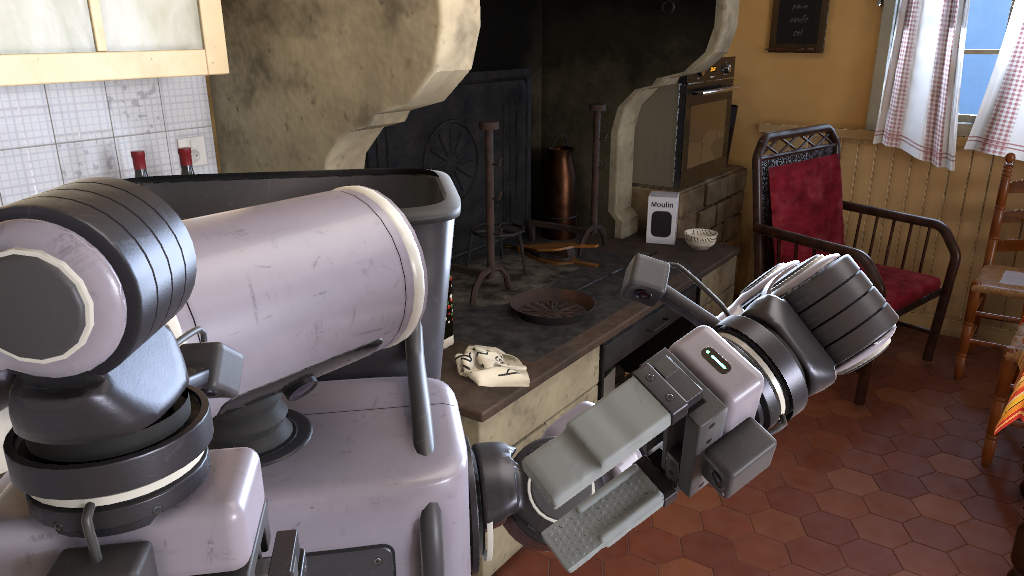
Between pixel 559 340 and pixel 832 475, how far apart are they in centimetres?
112.2

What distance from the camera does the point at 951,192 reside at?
3.688 metres

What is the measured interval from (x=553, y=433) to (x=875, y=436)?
105.01 inches

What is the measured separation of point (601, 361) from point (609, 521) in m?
2.056

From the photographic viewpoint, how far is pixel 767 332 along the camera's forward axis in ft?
1.417

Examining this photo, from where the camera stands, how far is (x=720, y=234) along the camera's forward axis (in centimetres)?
407.3

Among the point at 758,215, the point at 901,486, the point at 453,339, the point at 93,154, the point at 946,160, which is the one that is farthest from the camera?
the point at 946,160

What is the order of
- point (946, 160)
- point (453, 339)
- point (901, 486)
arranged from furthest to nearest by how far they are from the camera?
point (946, 160)
point (901, 486)
point (453, 339)

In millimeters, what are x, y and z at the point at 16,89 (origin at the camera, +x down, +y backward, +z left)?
(-483, -1842, 1206)

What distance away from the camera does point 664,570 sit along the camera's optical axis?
220.2 cm

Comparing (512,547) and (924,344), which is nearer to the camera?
(512,547)

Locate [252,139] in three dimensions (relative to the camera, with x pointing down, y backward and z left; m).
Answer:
(-0.433, -2.204, 0.756)

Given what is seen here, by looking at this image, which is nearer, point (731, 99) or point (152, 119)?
point (152, 119)

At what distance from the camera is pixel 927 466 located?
271.7 centimetres

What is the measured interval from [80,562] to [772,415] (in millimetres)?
342

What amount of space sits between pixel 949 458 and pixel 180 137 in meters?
2.834

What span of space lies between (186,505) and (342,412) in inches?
14.20

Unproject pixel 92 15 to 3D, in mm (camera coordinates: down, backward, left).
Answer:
(-598, -1661, 921)

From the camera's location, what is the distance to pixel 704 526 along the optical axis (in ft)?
7.858

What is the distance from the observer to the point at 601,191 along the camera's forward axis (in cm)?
355.4

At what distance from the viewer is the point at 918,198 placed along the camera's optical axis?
3.779 m

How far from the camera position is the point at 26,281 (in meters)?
0.232

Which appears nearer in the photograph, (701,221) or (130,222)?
(130,222)
